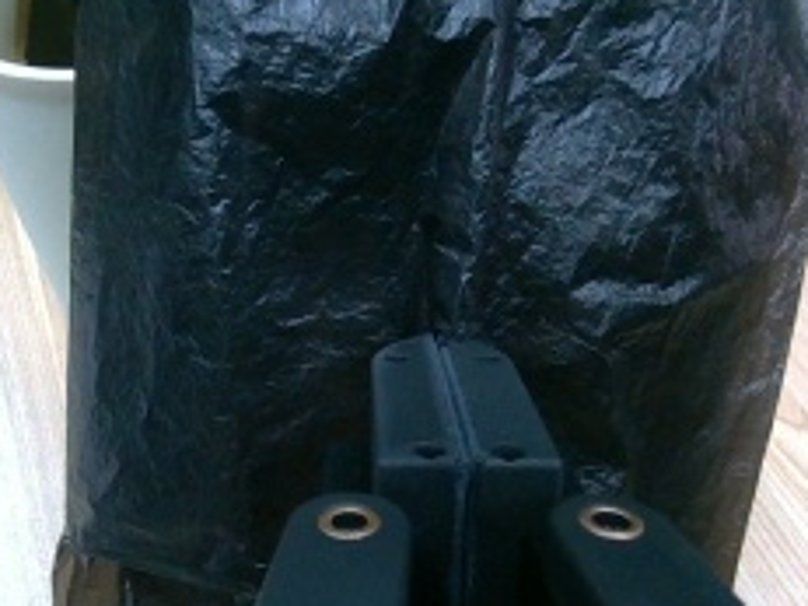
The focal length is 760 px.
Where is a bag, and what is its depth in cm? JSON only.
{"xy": [316, 211], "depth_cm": 10.5}
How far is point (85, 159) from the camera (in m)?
0.110
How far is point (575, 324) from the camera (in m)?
0.110
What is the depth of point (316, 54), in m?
0.099
